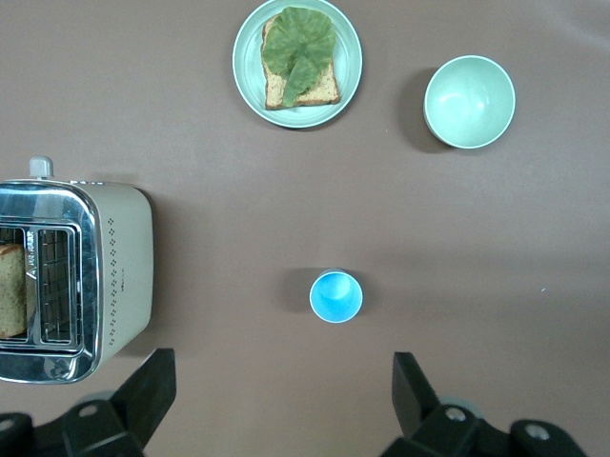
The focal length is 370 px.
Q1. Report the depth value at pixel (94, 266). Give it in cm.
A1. 44.2 centimetres or so.

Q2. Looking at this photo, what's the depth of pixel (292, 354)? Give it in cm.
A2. Maybe 63.7 centimetres.

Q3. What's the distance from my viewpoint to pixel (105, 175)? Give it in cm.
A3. That's 60.4 centimetres.

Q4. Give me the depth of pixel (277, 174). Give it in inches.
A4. The depth is 23.8 inches.

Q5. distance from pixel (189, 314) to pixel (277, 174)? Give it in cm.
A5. ~28.2 centimetres

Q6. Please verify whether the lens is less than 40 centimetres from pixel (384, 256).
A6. no

